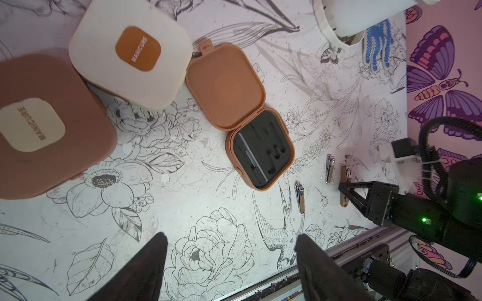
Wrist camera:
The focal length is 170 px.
How far does the brown case at column 225, row 86 extend at its longest?
1: 107 millimeters 2: 73 millimeters 3: 230 millimeters 4: 157 millimeters
-> 3
